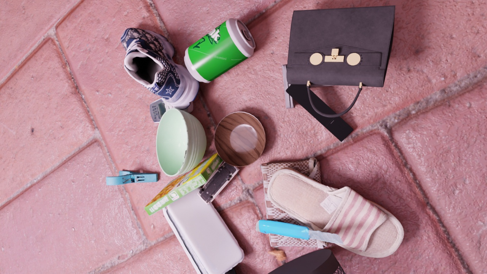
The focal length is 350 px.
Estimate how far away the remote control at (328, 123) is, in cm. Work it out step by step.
Opposite edges: (290, 85), (347, 136)
Real span across the view ≈ 14.9 cm
Span in the image = √((347 - 290)² + (136 - 85)²) = 76 px
Depth = focal length · real span / span in the image = 350 · 14.9 / 76 = 68.6 cm
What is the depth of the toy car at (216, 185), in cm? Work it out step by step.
Opposite edges: (232, 165), (202, 199)
Real span across the view ≈ 10.3 cm
Span in the image = √((232 - 202)² + (199 - 165)²) = 45 px
Depth = focal length · real span / span in the image = 350 · 10.3 / 45 = 80.1 cm
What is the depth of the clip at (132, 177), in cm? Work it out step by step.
Opposite edges: (106, 179), (157, 174)
Real span across the view ≈ 13.3 cm
Span in the image = √((157 - 106)² + (179 - 174)²) = 51 px
Depth = focal length · real span / span in the image = 350 · 13.3 / 51 = 91.3 cm
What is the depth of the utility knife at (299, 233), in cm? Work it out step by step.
Opposite edges: (255, 226), (341, 240)
Real span across the view ≈ 16.9 cm
Span in the image = √((341 - 255)² + (240 - 226)²) = 87 px
Depth = focal length · real span / span in the image = 350 · 16.9 / 87 = 68.0 cm
